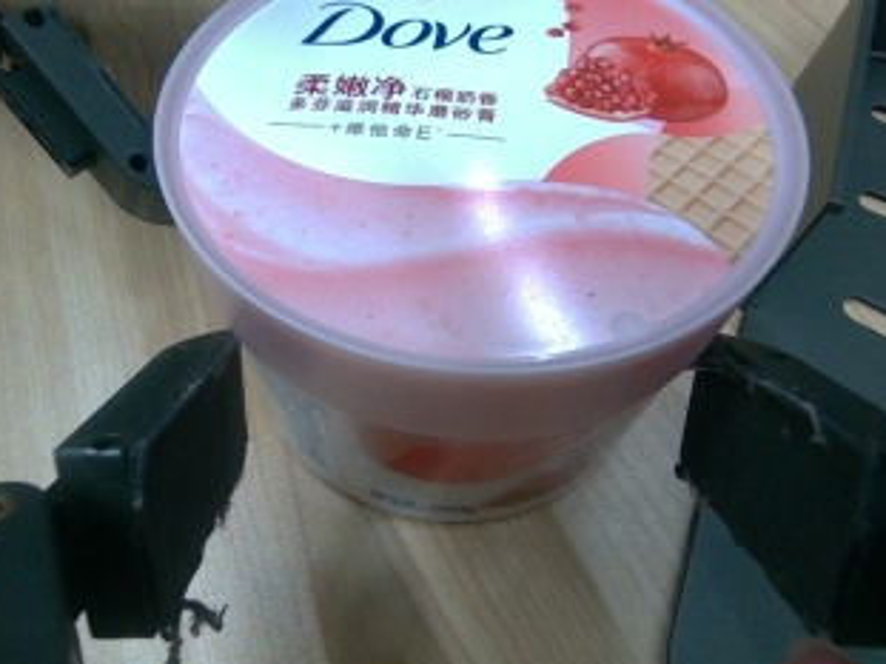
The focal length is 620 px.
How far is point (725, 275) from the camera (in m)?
0.069
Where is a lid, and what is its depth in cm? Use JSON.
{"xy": [485, 180], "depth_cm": 7.5}
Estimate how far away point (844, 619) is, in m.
0.068
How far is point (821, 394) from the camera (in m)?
0.074
